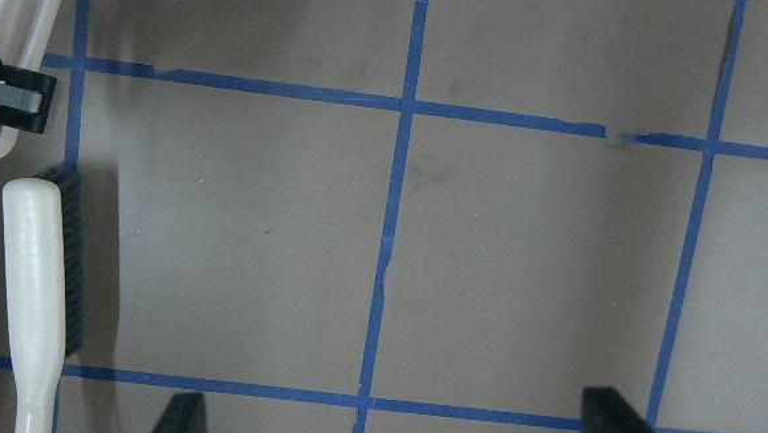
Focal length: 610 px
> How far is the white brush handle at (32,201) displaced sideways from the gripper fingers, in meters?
0.220 m to the left
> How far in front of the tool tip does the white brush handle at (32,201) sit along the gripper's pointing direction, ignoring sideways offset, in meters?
0.249 m
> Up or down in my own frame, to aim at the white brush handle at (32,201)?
Up
